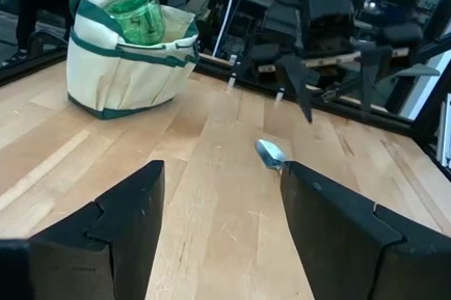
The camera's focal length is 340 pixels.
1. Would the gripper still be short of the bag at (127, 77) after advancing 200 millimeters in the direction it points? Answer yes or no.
yes
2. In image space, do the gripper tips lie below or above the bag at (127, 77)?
below
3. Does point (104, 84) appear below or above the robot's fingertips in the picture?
above
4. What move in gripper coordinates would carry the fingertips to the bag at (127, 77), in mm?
left 96; down 48; forward 342
